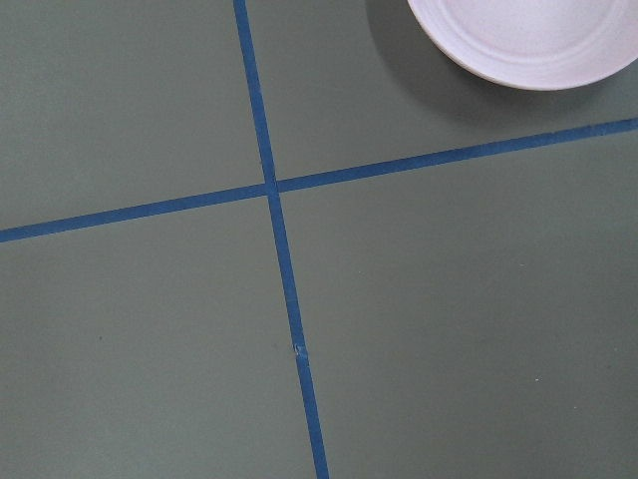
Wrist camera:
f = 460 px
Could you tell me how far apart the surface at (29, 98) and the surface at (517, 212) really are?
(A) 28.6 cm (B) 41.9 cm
(B) 41.9 cm

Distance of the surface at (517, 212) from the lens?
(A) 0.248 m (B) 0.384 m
(B) 0.384 m

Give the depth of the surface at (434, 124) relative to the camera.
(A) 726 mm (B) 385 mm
(B) 385 mm

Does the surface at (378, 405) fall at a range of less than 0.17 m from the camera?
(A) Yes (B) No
(B) No

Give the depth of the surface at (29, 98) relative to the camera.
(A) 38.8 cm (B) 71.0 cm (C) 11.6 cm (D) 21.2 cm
(A) 38.8 cm

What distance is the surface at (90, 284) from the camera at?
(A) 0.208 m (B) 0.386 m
(B) 0.386 m

